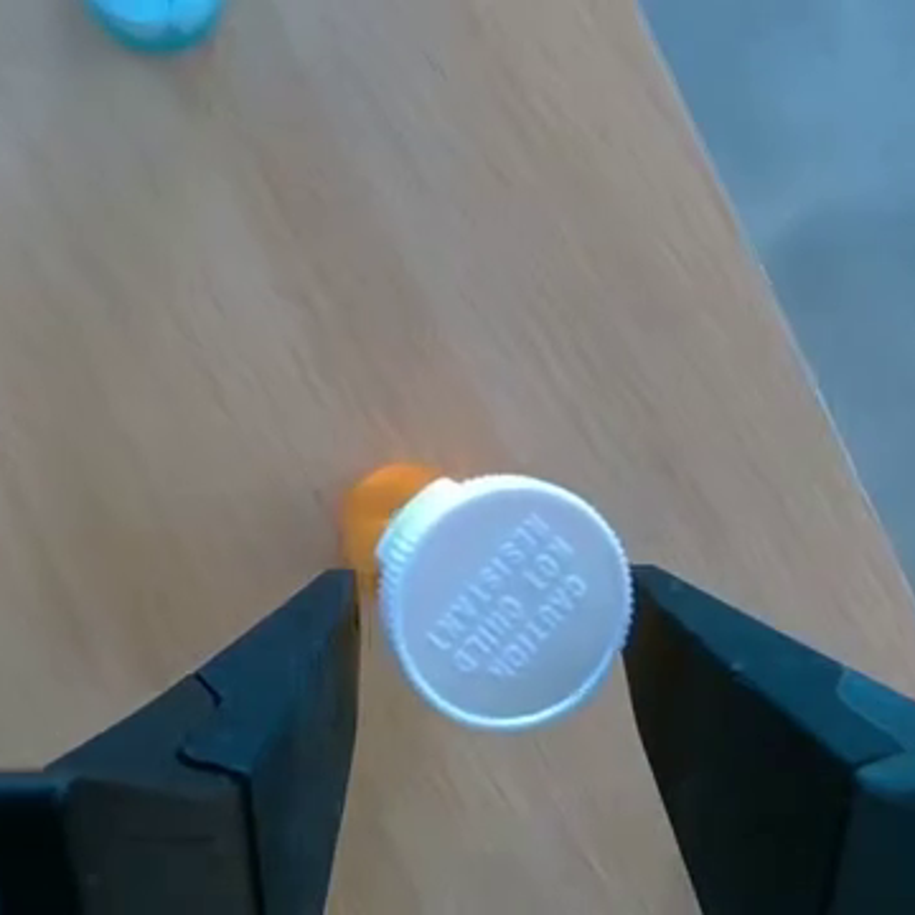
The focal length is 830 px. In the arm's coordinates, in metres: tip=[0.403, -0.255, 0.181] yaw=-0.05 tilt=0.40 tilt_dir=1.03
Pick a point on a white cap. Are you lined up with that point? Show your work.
White cap: at (507, 601)
Spot straight below the gripper: (504, 600)
Offset right in the image ≈ -0.006 m
Offset up in the image ≈ 0.004 m
Image right, in the arm's axes = (cos(yaw), sin(yaw)) = (cos(-0.05), sin(-0.05)) = (0.999, -0.050)
Image up, in the arm's axes = (-sin(yaw), cos(yaw)) = (0.050, 0.999)
Move = offset right × image right + offset up × image up = -0.006 × (0.999, -0.050) + 0.004 × (0.050, 0.999) = (-0.006, 0.004) m
Goal = tip + move = (0.403, -0.255) + (-0.006, 0.004) = (0.397, -0.251) m
Distance to move = √((-0.006)² + 0.004²) = 0.007 m
Lined up (within 0.02 m)? 0.007 < 0.02, so yes
